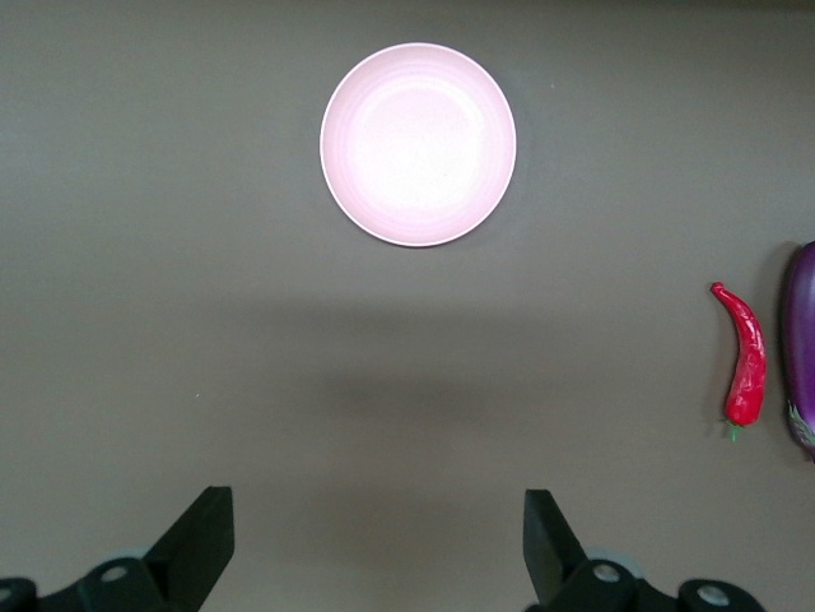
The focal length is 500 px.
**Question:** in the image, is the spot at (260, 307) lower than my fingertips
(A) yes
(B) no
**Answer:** (B) no

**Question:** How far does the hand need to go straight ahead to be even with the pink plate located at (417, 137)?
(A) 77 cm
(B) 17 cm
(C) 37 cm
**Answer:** (C) 37 cm

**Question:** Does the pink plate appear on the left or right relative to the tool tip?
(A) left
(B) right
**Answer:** (B) right

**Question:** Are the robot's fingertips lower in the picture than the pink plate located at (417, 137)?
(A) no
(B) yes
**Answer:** (B) yes

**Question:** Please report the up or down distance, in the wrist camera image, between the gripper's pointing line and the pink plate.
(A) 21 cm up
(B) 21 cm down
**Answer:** (A) 21 cm up

